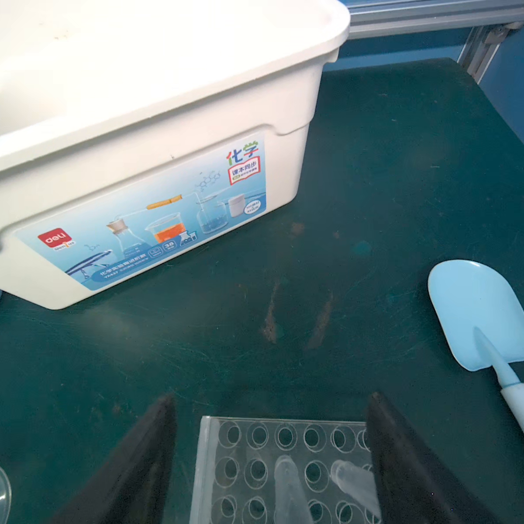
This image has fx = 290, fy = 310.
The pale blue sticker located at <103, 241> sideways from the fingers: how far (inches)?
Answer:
Left: 4.8in
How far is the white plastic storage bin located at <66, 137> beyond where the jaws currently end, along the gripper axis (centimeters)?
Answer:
About 9.3cm
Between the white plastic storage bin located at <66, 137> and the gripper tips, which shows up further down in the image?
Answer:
The gripper tips
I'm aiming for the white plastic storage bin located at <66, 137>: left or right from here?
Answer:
Left
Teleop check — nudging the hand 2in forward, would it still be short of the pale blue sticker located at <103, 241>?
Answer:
Yep
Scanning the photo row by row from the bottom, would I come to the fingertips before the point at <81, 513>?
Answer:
Nope
